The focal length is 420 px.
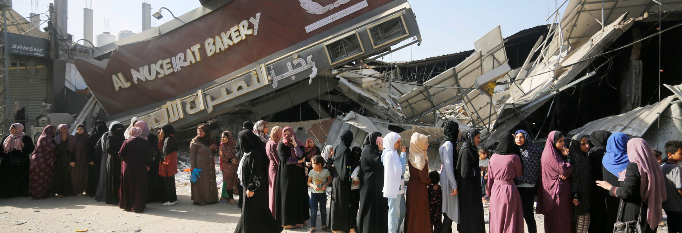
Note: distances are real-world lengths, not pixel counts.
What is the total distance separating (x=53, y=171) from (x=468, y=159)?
7.29 metres

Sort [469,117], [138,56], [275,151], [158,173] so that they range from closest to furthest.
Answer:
[275,151] → [158,173] → [138,56] → [469,117]

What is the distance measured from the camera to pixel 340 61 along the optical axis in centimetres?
962

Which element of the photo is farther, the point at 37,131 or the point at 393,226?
the point at 37,131

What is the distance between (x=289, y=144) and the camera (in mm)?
5223

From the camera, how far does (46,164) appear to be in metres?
7.43

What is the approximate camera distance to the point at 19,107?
45.5 ft

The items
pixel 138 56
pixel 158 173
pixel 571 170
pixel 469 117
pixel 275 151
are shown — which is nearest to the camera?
pixel 571 170

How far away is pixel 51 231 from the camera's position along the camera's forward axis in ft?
17.9

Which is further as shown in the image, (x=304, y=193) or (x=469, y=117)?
(x=469, y=117)

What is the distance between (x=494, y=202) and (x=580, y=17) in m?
8.47

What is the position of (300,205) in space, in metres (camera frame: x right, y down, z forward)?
(-0.53, 1.15, 5.41)

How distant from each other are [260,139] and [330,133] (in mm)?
4844

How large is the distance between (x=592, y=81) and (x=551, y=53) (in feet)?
6.72

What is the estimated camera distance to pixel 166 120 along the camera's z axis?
1079 centimetres

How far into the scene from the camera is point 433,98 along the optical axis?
11578mm

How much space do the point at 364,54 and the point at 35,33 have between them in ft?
39.1

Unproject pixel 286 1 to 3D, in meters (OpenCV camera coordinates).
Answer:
(-1.31, -2.76, 10.03)

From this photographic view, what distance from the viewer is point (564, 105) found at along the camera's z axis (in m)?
11.4

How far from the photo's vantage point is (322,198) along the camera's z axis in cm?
546

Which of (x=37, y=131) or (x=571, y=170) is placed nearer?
(x=571, y=170)

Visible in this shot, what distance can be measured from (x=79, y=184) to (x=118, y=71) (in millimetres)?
4881

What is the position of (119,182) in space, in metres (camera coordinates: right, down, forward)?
(-3.58, 1.07, 6.78)
